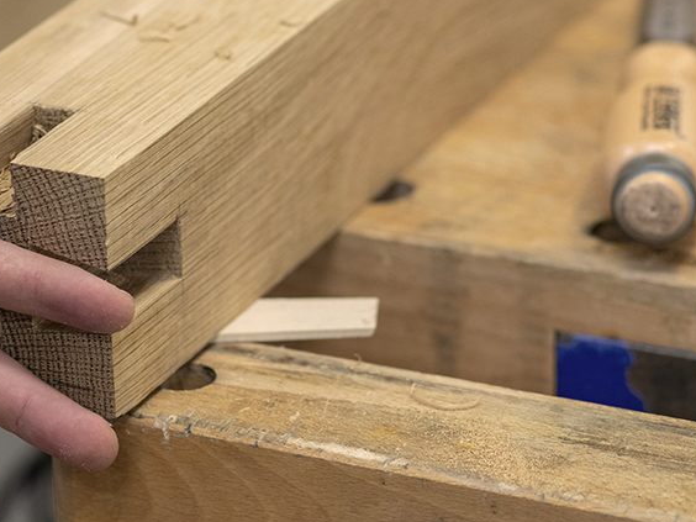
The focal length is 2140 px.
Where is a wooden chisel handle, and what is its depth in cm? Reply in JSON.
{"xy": [662, 145], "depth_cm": 73.5}
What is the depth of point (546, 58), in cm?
91.4
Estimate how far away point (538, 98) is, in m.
0.876
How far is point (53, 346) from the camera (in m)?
0.662
